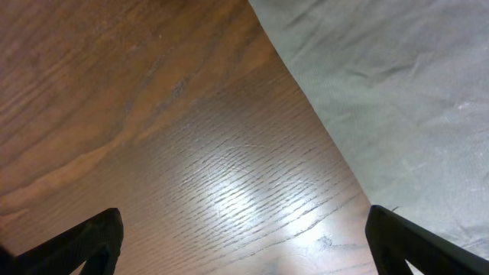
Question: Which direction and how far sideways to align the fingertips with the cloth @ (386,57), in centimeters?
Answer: right: 11.2 centimeters

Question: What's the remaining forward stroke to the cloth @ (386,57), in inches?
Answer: approx. 5.1 inches

